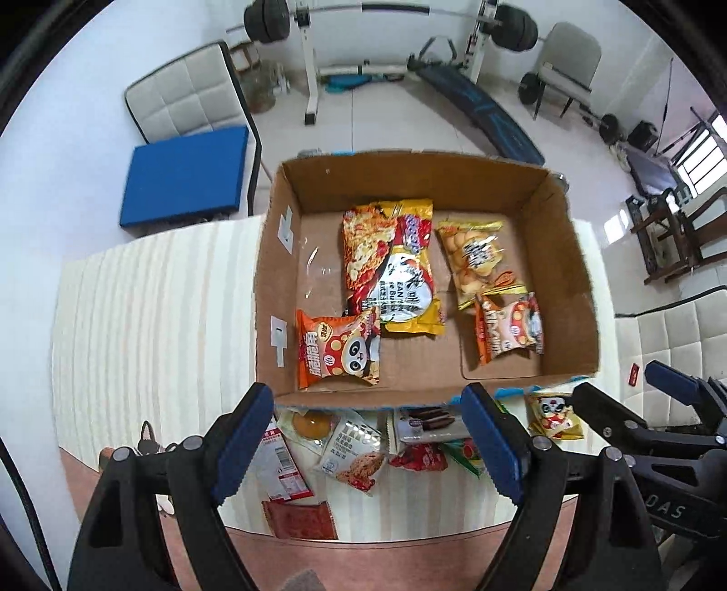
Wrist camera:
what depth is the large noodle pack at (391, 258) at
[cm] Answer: The camera is 31.0 cm from the large noodle pack at (391, 258).
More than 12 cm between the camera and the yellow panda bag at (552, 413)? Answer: yes
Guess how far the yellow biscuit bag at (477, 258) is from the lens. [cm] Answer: Maybe 31.1 cm.
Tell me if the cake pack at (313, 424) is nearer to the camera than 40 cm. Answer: yes
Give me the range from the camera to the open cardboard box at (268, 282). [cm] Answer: I'd estimate 26.4 cm.
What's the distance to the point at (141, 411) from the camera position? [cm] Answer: About 32.4 cm.
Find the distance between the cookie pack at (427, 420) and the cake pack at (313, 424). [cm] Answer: About 13.2 cm apart.
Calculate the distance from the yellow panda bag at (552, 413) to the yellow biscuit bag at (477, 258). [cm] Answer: Close to 21.4 cm.
